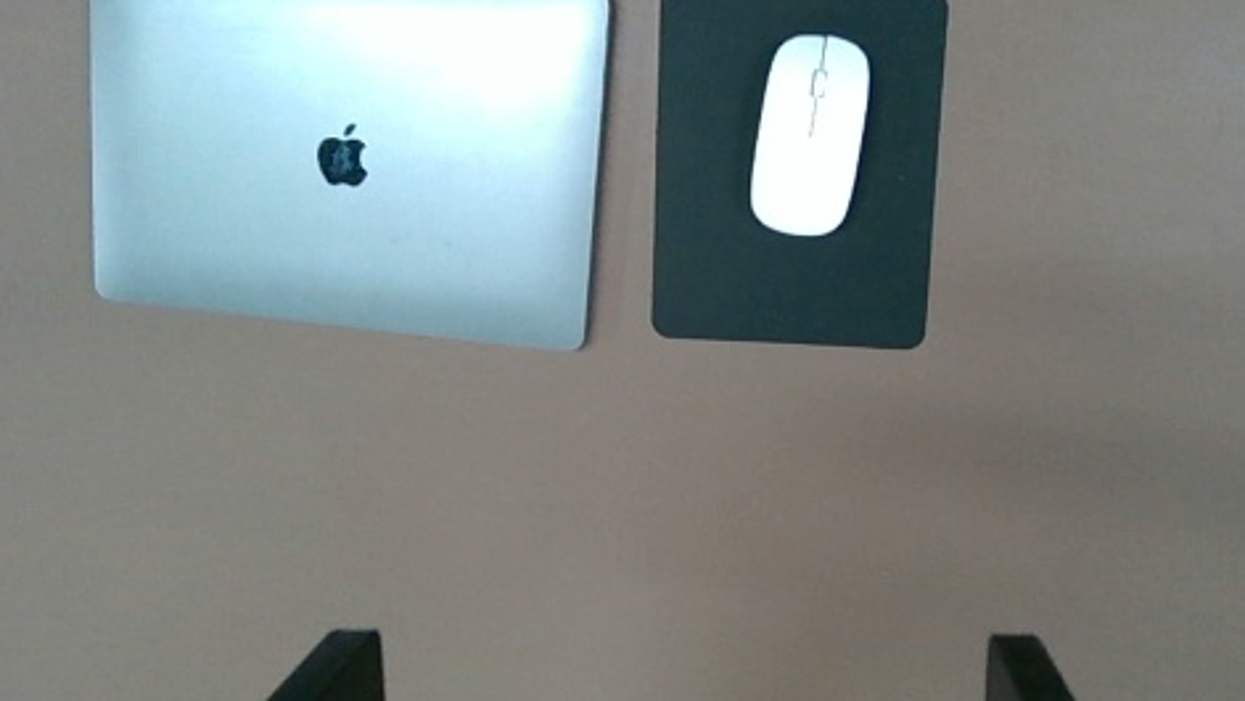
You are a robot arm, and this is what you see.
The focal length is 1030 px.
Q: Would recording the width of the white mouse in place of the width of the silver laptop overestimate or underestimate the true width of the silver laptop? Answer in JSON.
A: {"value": "underestimate"}
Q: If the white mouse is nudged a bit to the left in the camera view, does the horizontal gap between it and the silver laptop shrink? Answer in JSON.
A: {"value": "yes"}
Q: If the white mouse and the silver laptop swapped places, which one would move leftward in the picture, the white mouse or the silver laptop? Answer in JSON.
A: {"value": "the white mouse"}
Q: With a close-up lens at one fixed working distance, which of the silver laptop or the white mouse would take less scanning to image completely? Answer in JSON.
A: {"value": "the white mouse"}
